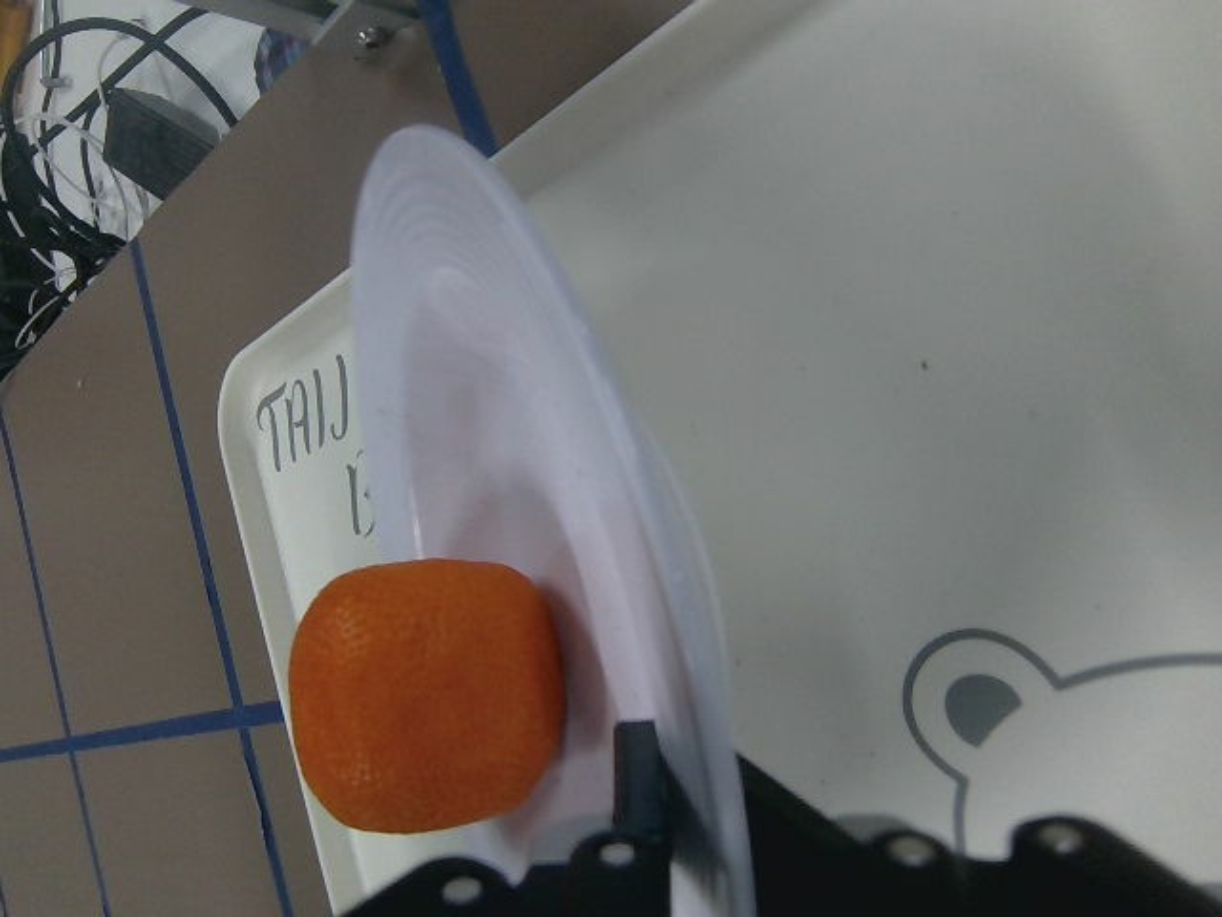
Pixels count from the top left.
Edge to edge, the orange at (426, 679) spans 0.061 m.
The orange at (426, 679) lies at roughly 0.191 m from the camera.
